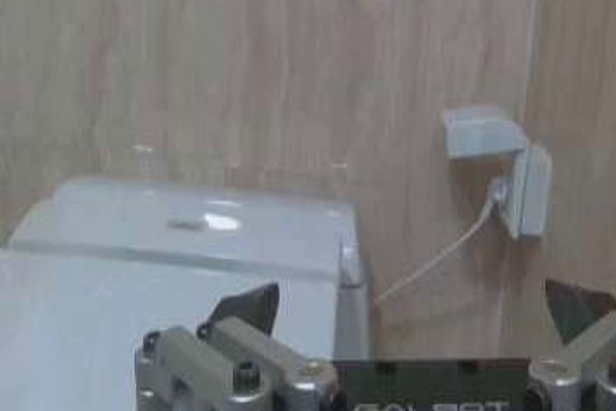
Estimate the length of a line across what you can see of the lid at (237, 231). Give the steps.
Actual size ≈ 39.2 cm
Opposite edges: (33, 209), (356, 244)
Apparent size = √((356 − 33)² + (244 − 209)²) = 325 px
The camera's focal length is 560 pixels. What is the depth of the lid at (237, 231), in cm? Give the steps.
Distance = focal length × actual size / apparent size = 560 × 39.2 / 325 = 67.5 cm
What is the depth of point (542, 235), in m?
0.83
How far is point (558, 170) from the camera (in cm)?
79.3
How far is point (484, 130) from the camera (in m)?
0.81
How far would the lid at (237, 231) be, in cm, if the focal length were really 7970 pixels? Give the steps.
Distance = focal length × actual size / apparent size = 7970 × 39.2 / 325 = 961.3 cm
